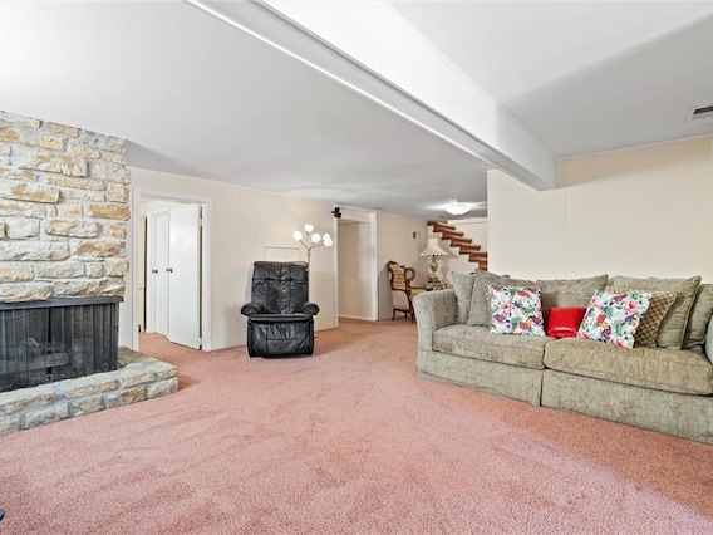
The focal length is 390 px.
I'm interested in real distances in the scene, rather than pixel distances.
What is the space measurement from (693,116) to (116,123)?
4.27m

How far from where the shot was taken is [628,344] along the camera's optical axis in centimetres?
267

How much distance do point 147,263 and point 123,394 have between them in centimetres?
361

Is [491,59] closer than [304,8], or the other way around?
[304,8]

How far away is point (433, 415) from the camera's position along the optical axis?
2.67m

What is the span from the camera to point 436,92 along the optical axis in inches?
79.3

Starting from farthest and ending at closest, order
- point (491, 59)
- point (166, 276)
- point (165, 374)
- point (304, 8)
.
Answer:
point (166, 276)
point (165, 374)
point (491, 59)
point (304, 8)

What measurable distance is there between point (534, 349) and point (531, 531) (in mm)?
1592

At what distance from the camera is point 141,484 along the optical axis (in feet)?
6.01

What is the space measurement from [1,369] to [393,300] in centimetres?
599

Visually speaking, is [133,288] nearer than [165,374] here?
No

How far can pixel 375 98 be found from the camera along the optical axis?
1818mm

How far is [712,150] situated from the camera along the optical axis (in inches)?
131

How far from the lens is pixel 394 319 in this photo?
24.5ft

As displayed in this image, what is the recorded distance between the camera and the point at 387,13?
1676 mm

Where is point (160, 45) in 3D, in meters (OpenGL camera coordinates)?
(-0.95, 1.06, -1.87)

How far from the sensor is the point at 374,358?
434cm

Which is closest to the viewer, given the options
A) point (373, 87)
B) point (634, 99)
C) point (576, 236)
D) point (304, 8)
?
point (304, 8)

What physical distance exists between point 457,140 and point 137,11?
179 cm

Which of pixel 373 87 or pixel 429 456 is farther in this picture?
pixel 429 456

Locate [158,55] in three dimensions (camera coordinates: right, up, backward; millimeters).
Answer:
(-996, 1063, -1960)

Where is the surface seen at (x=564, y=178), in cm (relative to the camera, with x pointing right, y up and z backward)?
(212, 90, -403)

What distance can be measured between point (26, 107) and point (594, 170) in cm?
470
